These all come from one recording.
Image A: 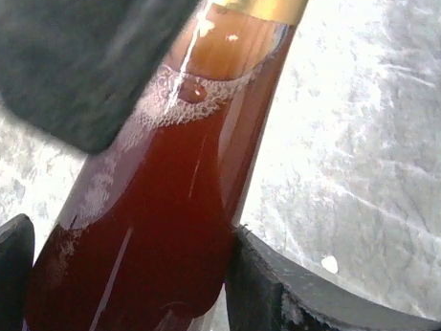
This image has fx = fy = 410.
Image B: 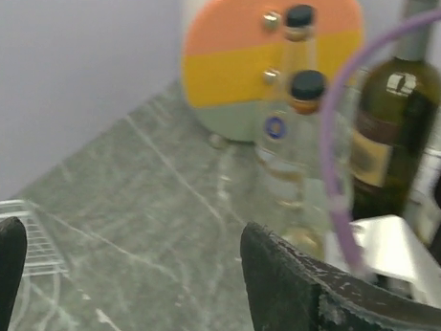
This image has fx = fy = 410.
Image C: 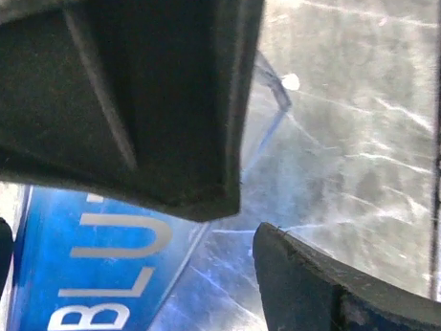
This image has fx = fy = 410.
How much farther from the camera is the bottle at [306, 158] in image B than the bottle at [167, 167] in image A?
37.7 cm
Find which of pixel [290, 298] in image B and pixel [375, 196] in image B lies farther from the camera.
pixel [375, 196] in image B
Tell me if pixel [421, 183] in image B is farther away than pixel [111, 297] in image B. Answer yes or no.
yes
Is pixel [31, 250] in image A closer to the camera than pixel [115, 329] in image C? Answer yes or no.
yes
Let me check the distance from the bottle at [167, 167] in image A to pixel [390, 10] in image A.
30.8 cm
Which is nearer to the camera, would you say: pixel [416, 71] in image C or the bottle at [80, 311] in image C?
the bottle at [80, 311] in image C
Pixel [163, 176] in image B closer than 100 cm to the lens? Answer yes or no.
yes
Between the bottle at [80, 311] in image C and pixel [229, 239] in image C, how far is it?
13.3 cm
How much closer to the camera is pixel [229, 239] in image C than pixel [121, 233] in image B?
30.0 cm
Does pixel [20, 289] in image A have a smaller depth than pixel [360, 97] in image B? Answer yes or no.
yes
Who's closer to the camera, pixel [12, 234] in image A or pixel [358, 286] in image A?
pixel [12, 234] in image A
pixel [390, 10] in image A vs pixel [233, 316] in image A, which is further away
pixel [390, 10] in image A
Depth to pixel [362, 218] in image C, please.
23.0 cm
